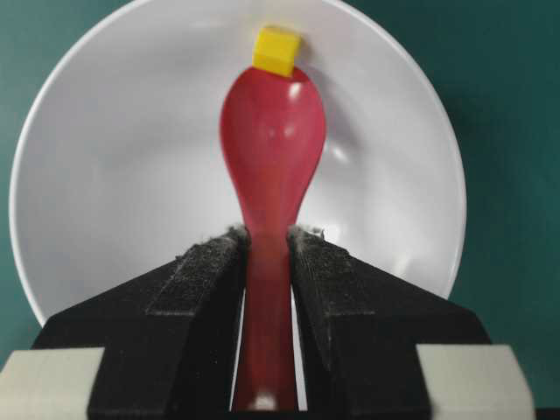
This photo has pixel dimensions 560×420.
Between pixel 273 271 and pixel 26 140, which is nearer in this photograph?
pixel 273 271

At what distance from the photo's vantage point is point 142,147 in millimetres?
225

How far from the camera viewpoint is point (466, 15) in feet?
0.813

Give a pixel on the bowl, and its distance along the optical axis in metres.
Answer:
(105, 166), 0.216 metres

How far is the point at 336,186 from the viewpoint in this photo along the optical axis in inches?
9.09

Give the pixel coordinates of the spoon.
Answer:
[273, 148]

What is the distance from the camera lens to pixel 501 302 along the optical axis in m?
0.247

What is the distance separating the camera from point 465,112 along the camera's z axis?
0.248 meters

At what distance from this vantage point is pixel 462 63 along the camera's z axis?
248mm

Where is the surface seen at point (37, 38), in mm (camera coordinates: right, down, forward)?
(-109, -82, 259)

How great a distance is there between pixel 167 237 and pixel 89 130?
0.178 ft

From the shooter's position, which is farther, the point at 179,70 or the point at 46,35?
the point at 46,35

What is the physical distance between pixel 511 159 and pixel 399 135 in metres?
0.070

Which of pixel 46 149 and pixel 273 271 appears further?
pixel 46 149

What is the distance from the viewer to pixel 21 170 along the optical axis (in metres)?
0.187

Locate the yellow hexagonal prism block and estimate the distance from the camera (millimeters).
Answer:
(276, 49), 189 millimeters

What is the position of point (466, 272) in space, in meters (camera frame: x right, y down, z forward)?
(0.083, 0.024, 0.248)

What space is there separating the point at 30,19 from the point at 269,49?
0.135 meters

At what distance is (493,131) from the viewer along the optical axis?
248 millimetres

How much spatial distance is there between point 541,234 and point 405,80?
105 millimetres
